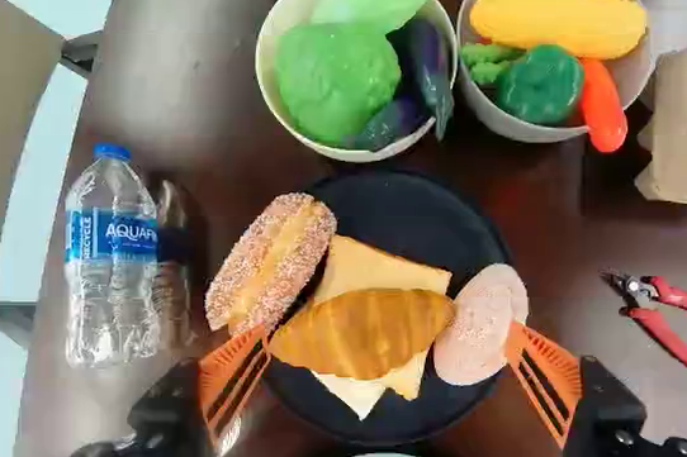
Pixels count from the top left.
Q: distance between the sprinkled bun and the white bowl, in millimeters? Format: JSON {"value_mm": 147}
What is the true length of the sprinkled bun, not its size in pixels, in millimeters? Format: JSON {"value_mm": 127}
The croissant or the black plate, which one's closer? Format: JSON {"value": "croissant"}
